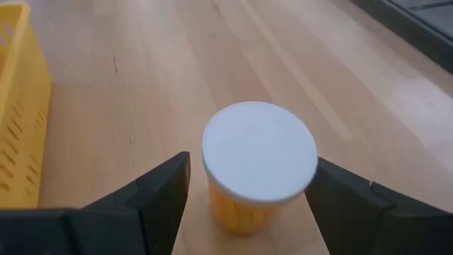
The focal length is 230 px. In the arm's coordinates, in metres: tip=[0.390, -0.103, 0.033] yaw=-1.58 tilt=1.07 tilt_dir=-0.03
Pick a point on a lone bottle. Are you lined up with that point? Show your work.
Lone bottle: pixel (258, 157)
Going straight down, the gripper lands at: (247, 165)
Error right in the image ~ 0.000 m
Error up in the image ~ -0.013 m, ignoring height (the point only appears above the landing spot because of the viewpoint)
Image right, in the arm's axes = (cos(yaw), sin(yaw)) = (cos(-1.58), sin(-1.58)) = (-0.009, -1.000)
Image up, in the arm's axes = (-sin(yaw), cos(yaw)) = (1.000, -0.009)
Move = error right * image right + error up * image up = 0.000 * (-0.009, -1.000) + (-0.013) * (1.000, -0.009) = (-0.013, 0.000) m
New position = tip + move = (0.390, -0.103) + (-0.013, 0.000) = (0.377, -0.103) m
Length of the move = sqrt((-0.013)**2 + 0.000**2) = 0.013 m
Lined up (within 0.02 m)? 0.013 < 0.02, so yes
